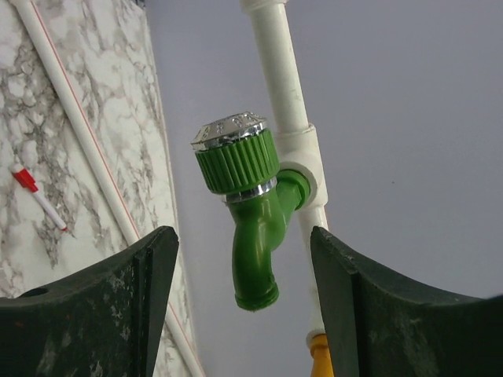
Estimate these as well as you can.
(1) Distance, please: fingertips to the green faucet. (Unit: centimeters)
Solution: 3.7 cm
